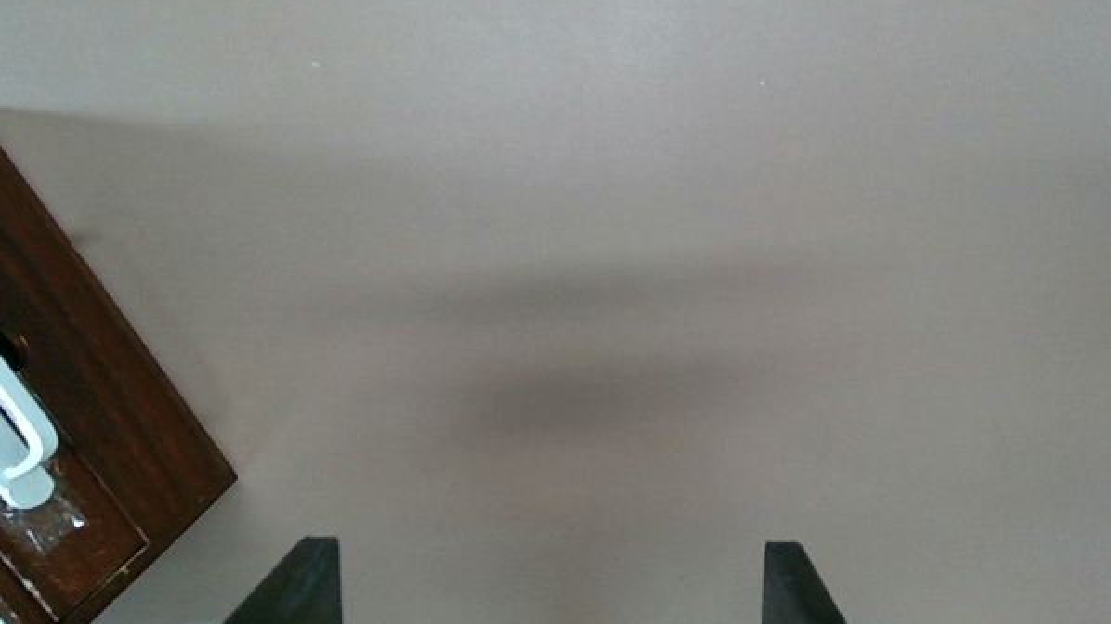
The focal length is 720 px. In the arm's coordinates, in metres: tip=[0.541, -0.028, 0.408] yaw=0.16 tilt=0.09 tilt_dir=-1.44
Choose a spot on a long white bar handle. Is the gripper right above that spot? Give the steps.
Long white bar handle: pixel (23, 409)
Where the gripper would land: (582, 217)
Gap right in the picture ≈ -0.342 m
Gap up in the picture ≈ -0.091 m
Picture right, in the arm's axes = (cos(yaw), sin(yaw)) = (cos(0.16), sin(0.16)) = (0.987, 0.159)
Picture up, in the arm's axes = (-sin(yaw), cos(yaw)) = (-0.159, 0.987)
Move = gap right · picture right + gap up · picture up = -0.342 · (0.987, 0.159) + (-0.091) · (-0.159, 0.987) = (-0.323, -0.144) m
Target = tip + move = (0.541, -0.028) + (-0.323, -0.144) = (0.218, -0.172) m
Length of the move = √((-0.323)² + (-0.144)²) = 0.354 m
Lined up (within 0.02 m)? 0.354 ≥ 0.02, so no
